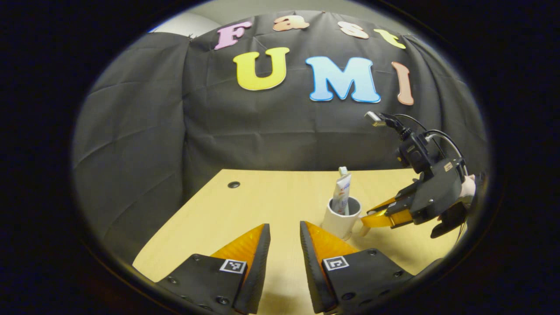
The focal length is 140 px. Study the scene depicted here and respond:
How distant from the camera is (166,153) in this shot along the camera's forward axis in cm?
75.7

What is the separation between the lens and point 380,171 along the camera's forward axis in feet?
2.10

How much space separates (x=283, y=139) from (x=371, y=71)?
73.2cm

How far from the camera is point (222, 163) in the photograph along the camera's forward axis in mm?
902

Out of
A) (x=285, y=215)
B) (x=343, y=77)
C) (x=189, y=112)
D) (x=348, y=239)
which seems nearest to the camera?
(x=348, y=239)

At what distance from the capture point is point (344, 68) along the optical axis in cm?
55.5

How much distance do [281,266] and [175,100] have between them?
1.22m

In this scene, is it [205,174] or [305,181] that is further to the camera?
[205,174]

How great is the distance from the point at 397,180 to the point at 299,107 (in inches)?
27.10

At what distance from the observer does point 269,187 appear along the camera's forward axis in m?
0.59

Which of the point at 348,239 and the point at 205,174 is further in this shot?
the point at 205,174

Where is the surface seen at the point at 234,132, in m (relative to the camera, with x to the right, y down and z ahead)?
(-0.278, -0.205, 0.809)

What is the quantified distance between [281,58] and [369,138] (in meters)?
0.74

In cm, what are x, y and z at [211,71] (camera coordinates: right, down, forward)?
(-47.0, -70.9, 67.6)

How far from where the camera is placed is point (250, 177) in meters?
0.69

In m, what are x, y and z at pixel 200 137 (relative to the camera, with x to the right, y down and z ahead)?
(-0.559, -0.198, 0.863)

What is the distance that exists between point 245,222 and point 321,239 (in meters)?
0.36

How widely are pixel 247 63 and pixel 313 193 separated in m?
0.88

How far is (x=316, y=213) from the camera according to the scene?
1.387ft

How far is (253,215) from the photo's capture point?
428mm

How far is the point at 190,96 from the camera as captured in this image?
2.519ft

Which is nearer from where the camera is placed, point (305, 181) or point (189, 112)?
point (305, 181)

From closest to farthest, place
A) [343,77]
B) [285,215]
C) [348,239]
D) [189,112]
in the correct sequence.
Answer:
1. [348,239]
2. [285,215]
3. [343,77]
4. [189,112]
